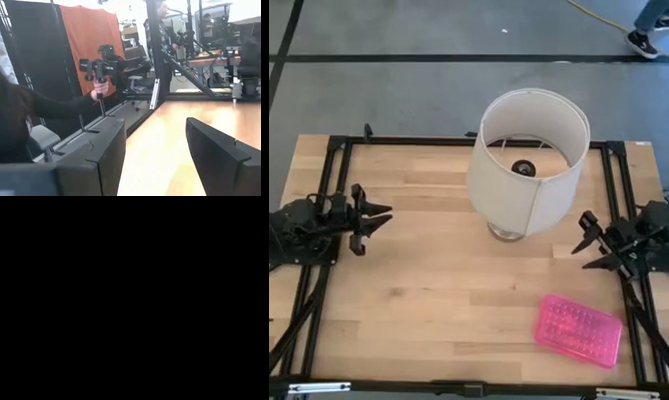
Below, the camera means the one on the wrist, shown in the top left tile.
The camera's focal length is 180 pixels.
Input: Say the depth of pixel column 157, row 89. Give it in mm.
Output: 800 millimetres
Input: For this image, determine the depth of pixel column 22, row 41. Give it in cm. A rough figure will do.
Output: 206 centimetres
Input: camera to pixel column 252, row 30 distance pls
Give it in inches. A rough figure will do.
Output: 20 inches
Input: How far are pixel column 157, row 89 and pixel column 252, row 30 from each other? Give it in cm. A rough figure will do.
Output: 41 centimetres
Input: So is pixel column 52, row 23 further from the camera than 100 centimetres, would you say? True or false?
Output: true
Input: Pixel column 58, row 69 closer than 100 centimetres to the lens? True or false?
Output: false
